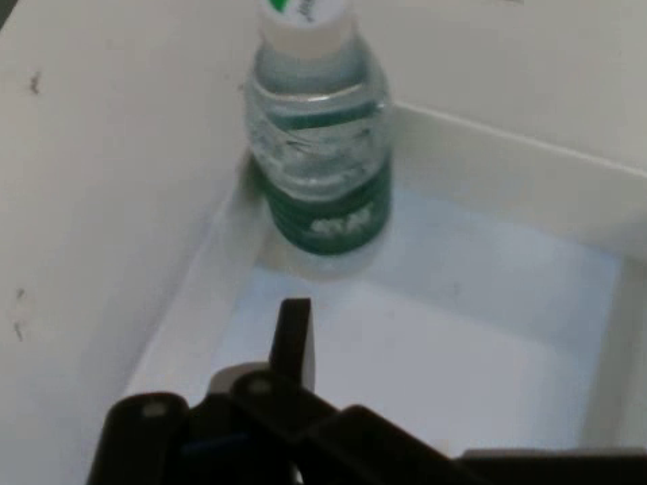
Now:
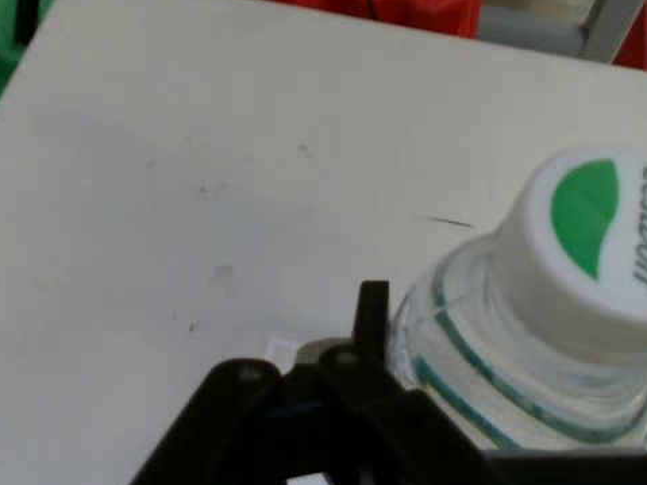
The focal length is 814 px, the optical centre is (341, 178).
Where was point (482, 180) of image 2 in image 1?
out of view
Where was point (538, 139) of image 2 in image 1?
out of view
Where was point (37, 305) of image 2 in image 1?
[106, 64]
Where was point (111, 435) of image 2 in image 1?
[160, 167]
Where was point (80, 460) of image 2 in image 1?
[134, 184]
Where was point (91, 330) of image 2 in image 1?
[149, 85]
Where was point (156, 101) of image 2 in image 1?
out of view
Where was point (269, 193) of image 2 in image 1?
out of view
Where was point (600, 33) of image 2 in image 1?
out of view
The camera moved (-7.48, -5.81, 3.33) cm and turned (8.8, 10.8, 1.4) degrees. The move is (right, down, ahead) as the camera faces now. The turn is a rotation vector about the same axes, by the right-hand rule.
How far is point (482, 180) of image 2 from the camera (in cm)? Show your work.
Same point in image 1: out of view, so can't triangulate
Depth by eye: about 51.9 cm
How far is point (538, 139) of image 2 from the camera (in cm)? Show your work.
Same point in image 1: out of view, so can't triangulate
Depth by eye: about 54.6 cm
